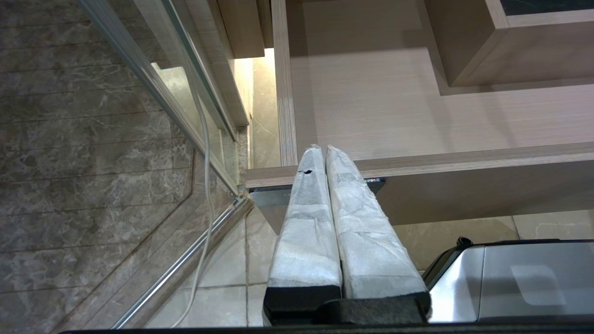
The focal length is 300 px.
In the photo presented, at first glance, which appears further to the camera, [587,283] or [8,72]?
[8,72]

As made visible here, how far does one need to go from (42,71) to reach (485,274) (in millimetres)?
1063

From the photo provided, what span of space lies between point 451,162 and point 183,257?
1.750 feet

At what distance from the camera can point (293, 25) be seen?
19.72 inches

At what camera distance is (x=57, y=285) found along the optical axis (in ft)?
1.901

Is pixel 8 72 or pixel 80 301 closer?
pixel 80 301

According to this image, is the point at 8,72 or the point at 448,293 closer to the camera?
the point at 448,293

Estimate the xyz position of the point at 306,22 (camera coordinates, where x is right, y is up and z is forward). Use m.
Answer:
(0.014, 0.257, 0.507)

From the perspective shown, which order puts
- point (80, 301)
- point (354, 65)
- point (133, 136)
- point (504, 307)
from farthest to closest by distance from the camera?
point (133, 136), point (80, 301), point (354, 65), point (504, 307)

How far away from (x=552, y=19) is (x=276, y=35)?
0.324 meters

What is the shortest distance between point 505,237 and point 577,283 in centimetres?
27.1

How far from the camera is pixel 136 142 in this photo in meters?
0.694

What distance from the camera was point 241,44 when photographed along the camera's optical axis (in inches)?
20.47

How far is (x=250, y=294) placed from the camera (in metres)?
0.592

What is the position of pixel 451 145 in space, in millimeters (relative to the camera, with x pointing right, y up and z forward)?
(220, 39, 425)

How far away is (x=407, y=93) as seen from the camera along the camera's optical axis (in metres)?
0.456

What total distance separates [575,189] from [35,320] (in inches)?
33.61

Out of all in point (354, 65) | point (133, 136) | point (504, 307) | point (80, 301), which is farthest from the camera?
point (133, 136)

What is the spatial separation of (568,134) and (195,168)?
0.677 metres

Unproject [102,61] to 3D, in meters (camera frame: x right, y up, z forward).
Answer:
(-0.511, 0.292, 0.771)

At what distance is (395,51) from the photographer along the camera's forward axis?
485 millimetres

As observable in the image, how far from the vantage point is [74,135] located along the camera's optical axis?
0.702 m

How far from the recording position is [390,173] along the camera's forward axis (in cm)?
20.1
